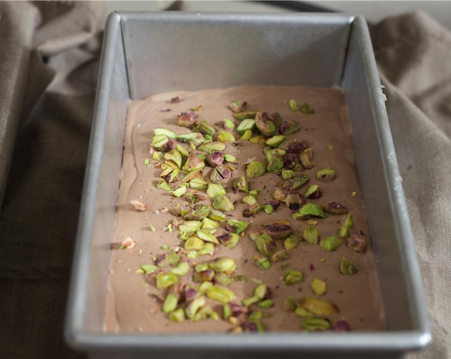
Prompt: Relative to the camera, is the green pistachio piece seen at (318, 306) nearer than the spot at (429, 186)? Return a boolean.
Response: True

Prompt: Tell me the distance between the camera and the spot at (291, 64).
Response: 503 millimetres.

Prompt: What's the range from the camera to the spot at (279, 32)?
Response: The camera is 492 millimetres from the spot at (279, 32).

Prompt: Checking: how far is the spot at (279, 32) from the green pistachio piece seen at (318, 306)?
Response: I'd say 163 millimetres.

Prompt: distance from camera to the spot at (245, 39)?
Response: Its depth is about 495 millimetres.

